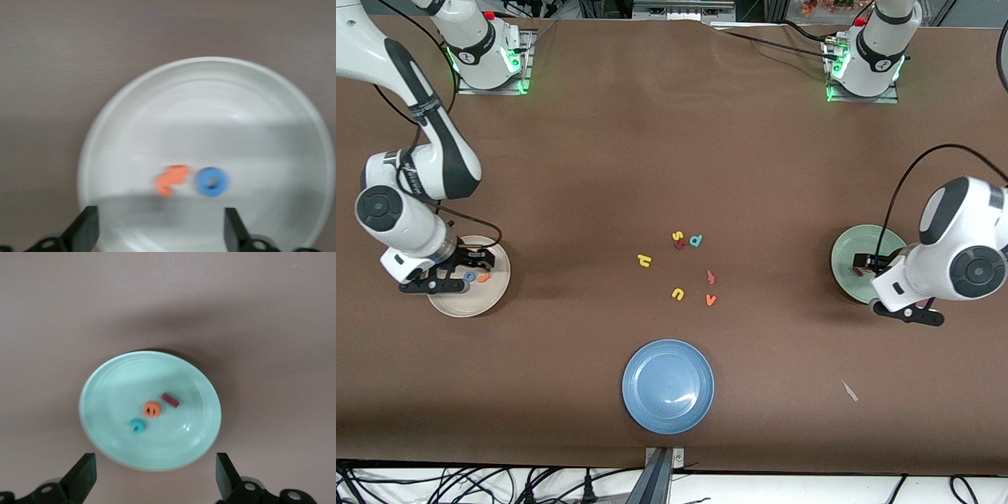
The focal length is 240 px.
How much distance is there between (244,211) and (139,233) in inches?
3.72

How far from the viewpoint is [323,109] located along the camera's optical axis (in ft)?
0.649

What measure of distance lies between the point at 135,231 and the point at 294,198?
0.141 metres

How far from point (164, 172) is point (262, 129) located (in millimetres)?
90

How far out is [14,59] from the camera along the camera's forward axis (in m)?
0.196

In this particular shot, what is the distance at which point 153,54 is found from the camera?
7.64 inches

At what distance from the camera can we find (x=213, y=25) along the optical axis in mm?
191

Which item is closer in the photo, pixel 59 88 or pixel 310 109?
pixel 310 109

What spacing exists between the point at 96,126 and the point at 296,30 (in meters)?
0.180

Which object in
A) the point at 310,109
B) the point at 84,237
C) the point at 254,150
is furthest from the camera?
the point at 254,150

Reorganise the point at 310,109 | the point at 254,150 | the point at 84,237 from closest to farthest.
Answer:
the point at 84,237, the point at 310,109, the point at 254,150

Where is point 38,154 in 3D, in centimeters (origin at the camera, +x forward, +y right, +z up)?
(20.6, -11.1, -2.4)

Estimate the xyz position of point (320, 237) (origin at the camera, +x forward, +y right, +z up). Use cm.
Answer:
(21.2, 14.3, -10.5)

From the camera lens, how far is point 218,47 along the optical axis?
0.633 feet

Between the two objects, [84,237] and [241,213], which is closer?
[84,237]

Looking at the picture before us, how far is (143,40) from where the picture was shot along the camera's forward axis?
193 millimetres

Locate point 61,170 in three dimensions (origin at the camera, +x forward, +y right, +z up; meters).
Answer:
(0.207, -0.093, -0.039)

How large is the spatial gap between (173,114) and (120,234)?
11.3 cm

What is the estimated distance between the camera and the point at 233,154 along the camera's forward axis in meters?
0.198

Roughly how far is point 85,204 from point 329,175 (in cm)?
19.5

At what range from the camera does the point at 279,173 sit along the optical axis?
0.198 meters

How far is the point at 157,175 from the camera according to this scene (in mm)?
200

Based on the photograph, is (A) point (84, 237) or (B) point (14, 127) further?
(B) point (14, 127)
